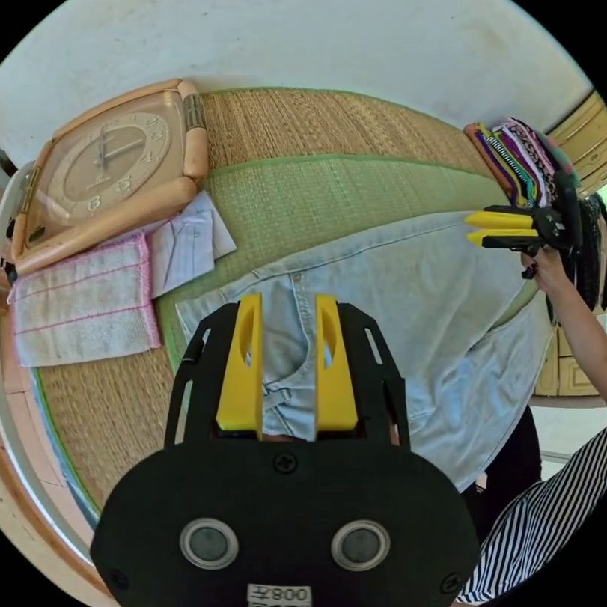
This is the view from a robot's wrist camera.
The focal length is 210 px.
Please report the distance between the lens and point 438,292. Report lengths in inches. Just the number.
12.1
what is distance of point 119,376 to the camera
Report lengths in inches. Just the number.
7.2
Estimate depth: point 193,147. Report lengths in inches. Just the number.
7.5
Need depth of point 373,171 from the camera. Report lengths in inches. Just the number.
12.9
Which has the lower depth value, point 117,385 or point 459,395?
point 117,385
